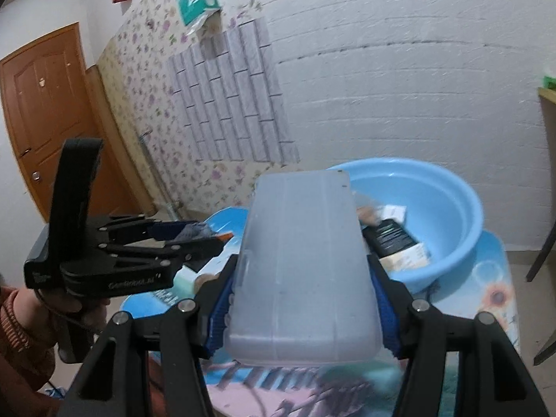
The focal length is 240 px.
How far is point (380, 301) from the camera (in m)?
0.085
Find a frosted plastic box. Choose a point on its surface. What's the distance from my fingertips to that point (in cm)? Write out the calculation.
Where the fingertips would meet: pixel (305, 261), depth: about 12.9 cm
Frosted plastic box: pixel (302, 268), depth: about 10.5 cm
Ahead = object depth - fingertip depth = 10.5 - 12.9 = -2.4 cm
Right of the fingertips: about -0.1 cm
Down from the fingertips: about -0.4 cm
Distance = sqrt(ahead^2 + right^2 + down^2) = sqrt((-2.4)^2 + (-0.1)^2 + (-0.4)^2) = 2.4 cm
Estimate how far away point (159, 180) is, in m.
1.289
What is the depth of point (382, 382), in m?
0.174
